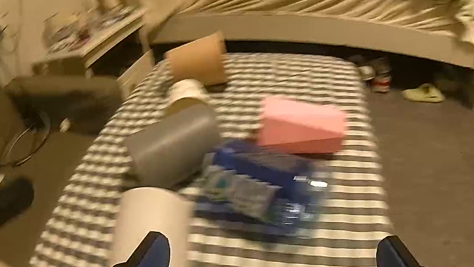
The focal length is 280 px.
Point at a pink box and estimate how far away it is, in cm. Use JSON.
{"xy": [293, 127], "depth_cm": 29.6}
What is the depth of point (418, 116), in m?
1.222
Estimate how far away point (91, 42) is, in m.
0.828
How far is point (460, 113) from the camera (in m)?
1.250
